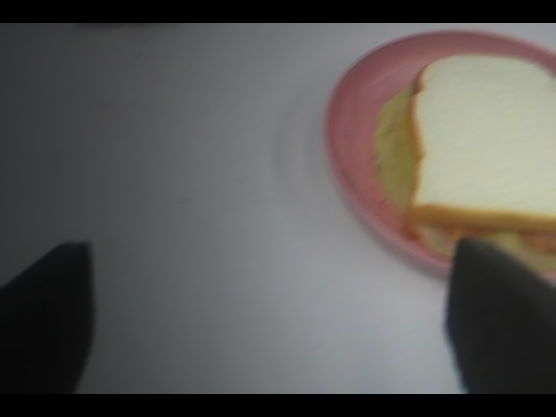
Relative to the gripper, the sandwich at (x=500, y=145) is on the right.
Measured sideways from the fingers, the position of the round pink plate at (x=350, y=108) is 0.07 m to the right.
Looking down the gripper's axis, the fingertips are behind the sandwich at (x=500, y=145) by 0.25 m.
